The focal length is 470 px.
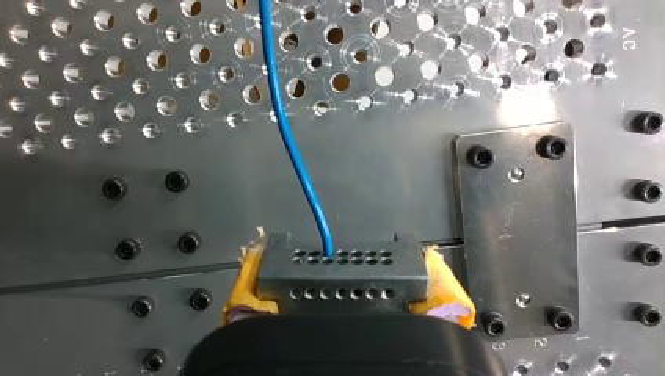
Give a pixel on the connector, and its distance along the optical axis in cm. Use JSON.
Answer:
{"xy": [341, 271], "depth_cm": 11.3}

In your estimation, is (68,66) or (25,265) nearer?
(68,66)

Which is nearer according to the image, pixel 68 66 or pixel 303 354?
pixel 303 354

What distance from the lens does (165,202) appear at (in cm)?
22.7

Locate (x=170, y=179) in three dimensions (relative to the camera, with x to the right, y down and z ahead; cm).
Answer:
(-7.6, -1.0, 22.0)

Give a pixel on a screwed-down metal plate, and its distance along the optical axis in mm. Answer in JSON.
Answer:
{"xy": [518, 227], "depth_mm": 215}

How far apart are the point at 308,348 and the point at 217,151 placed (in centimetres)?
16.0

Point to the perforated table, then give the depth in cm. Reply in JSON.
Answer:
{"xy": [118, 94], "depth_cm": 21.7}

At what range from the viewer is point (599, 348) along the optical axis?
0.230m

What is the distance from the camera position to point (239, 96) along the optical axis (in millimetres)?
214

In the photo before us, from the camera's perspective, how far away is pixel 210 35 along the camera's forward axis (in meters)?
0.209

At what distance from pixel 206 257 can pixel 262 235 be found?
0.033 meters

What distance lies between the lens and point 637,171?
211 millimetres

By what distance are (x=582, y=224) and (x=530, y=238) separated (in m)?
0.025

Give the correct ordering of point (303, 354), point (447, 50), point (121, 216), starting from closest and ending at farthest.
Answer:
point (303, 354) → point (447, 50) → point (121, 216)

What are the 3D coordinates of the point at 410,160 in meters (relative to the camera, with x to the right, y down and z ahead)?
(0.035, -0.019, 0.216)

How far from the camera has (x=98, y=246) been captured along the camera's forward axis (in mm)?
234

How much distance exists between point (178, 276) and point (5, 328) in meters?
0.099

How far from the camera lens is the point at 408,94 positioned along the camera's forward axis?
0.694 feet

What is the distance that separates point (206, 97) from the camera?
0.706 ft
